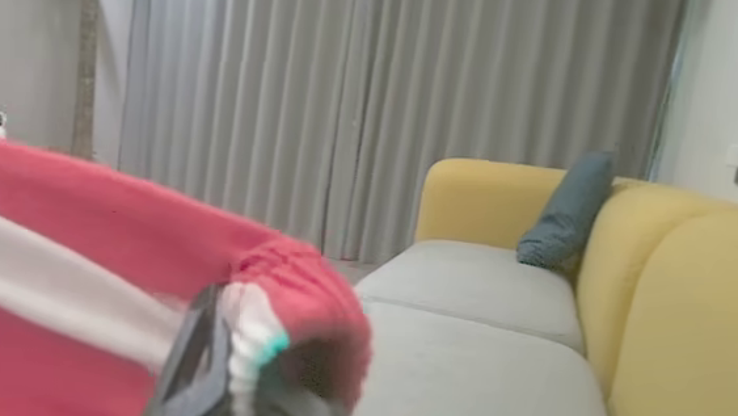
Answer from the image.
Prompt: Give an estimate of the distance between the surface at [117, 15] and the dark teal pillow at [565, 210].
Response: 2.93 meters.

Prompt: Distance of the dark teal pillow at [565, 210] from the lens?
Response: 2.27 meters.

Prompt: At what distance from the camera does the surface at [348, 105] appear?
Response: 3.74 meters.

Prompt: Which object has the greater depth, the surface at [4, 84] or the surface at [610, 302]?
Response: The surface at [4, 84].

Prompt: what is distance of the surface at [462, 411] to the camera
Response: 0.92 meters.

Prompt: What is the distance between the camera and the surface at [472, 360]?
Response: 1.17 meters.

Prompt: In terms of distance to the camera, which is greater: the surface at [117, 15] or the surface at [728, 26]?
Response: The surface at [117, 15].

